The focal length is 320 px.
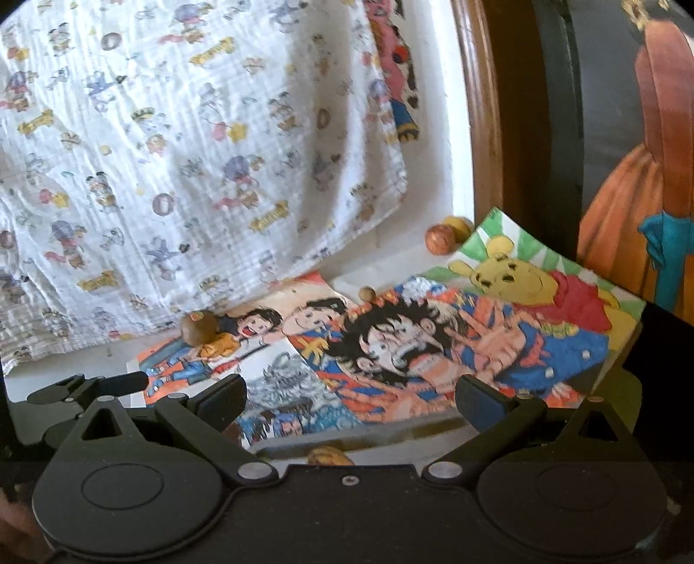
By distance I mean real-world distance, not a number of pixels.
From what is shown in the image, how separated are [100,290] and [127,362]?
0.478 feet

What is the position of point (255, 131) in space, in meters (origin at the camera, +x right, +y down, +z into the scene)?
(-0.143, -0.253, 0.428)

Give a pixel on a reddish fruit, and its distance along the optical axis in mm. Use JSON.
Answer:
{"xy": [438, 240], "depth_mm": 640}

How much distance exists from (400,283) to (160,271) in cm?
41.9

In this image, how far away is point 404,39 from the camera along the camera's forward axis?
49.4 centimetres

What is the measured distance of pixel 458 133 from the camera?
2.022 feet

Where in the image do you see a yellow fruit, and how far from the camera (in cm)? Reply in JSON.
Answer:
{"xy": [462, 226], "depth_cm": 67.3}

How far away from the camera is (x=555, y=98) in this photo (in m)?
0.538

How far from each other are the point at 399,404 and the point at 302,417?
114 mm

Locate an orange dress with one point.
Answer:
(628, 195)

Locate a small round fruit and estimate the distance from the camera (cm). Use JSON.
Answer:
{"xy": [367, 294], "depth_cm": 54.5}

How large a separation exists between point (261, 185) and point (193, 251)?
5.85 inches

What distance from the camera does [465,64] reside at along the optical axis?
1.624 feet

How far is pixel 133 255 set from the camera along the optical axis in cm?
41.9

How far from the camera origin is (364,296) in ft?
1.793

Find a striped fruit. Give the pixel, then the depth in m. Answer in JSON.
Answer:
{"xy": [328, 455], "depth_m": 0.259}

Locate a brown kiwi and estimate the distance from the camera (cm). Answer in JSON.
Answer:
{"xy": [198, 327], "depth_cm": 49.1}

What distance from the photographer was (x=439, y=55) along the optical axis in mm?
538

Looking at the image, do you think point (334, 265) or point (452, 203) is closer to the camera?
point (334, 265)

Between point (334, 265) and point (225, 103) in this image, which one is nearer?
point (225, 103)

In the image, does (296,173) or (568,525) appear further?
(296,173)

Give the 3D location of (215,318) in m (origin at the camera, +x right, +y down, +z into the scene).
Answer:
(-0.240, 0.034, 0.545)

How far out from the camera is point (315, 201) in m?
0.547
